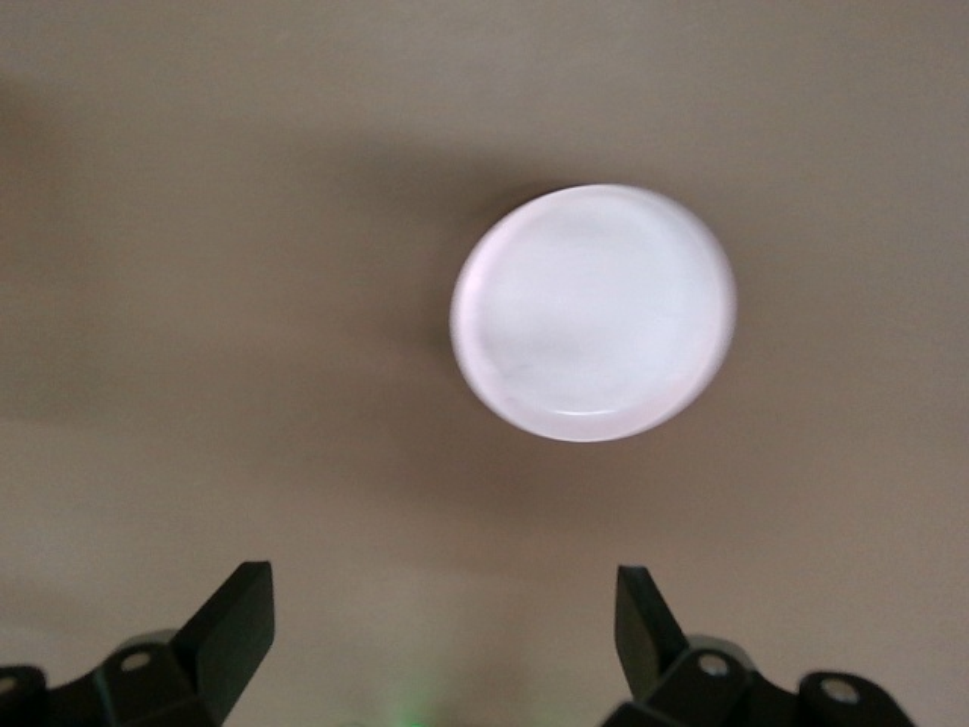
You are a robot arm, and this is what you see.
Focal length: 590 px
1. To aim at the pink plate at <594, 309>, must I shift up or down in what my camera sees?
up
2. Give the horizontal offset in the image from the fingertips to the pink plate at <594, 309>. Don't use digits.
right: nine centimetres
3. What forward distance along the gripper's axis separates the fingertips from the pink plate at <594, 309>? Don't use digits.
twenty-six centimetres
